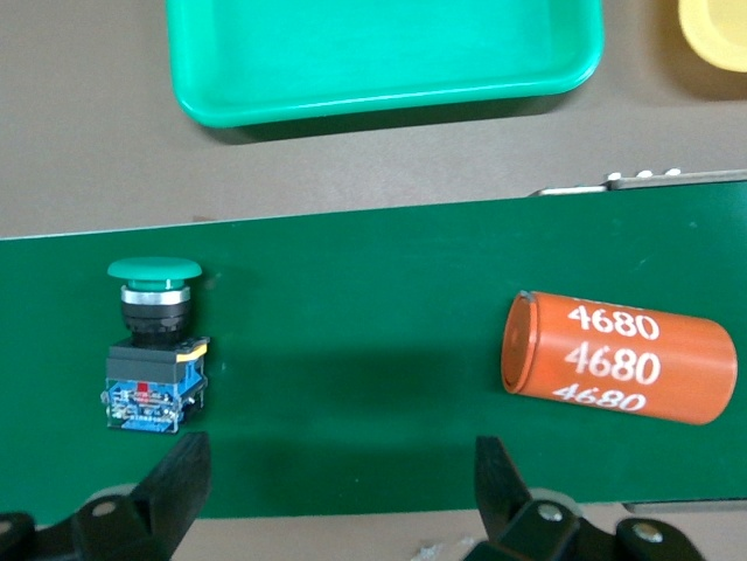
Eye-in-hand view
<question>To move the orange cylinder at (620, 357) to the centre of the picture, should it be slid right or left?</question>
<answer>Left.</answer>
<question>Is the pixel column number of the orange cylinder at (620, 357) lower than that of the image's centre column?</question>
<answer>No.</answer>
<question>Counting pixel columns from the left edge, does the green button at (156, 344) come before the middle column?</question>
<answer>Yes.</answer>
<question>For someone facing the lens head-on, which arm, left or right, could reach the green button at (156, 344) without crossing their body?</question>
<answer>Right.</answer>
